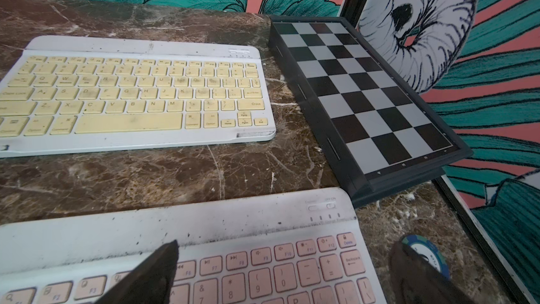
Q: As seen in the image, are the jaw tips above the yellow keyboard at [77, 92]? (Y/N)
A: N
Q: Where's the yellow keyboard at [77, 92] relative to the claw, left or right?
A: left
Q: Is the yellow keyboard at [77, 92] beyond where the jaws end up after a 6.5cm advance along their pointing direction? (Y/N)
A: Y
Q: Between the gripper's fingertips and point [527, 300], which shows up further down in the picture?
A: point [527, 300]
